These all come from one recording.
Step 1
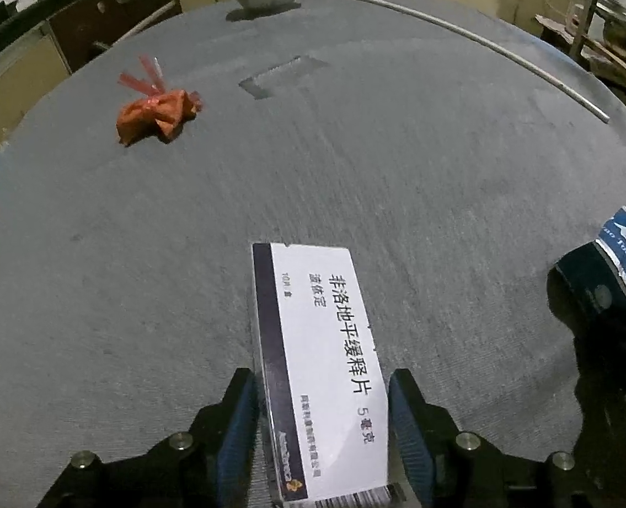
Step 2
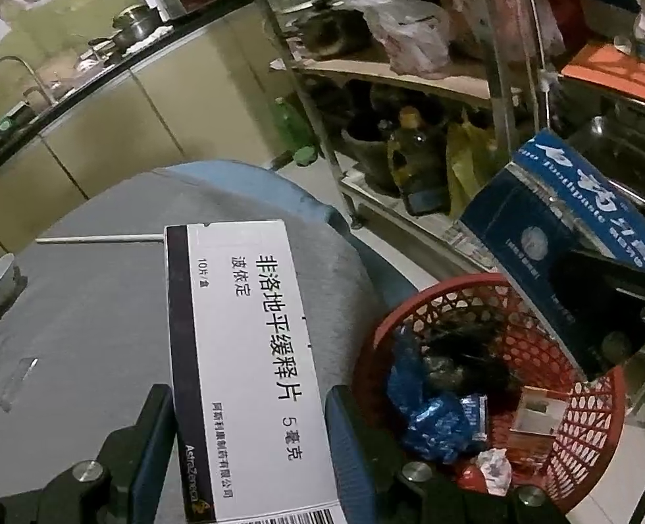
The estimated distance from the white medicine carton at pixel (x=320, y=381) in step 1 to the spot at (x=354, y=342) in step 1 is two centimetres.
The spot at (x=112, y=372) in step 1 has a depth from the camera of fifteen centimetres.
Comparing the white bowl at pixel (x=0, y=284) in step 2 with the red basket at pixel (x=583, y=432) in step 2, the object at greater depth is the white bowl.
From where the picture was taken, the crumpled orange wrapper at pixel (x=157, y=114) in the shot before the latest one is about twenty-four centimetres away.
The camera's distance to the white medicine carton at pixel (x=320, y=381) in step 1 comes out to eleven centimetres.
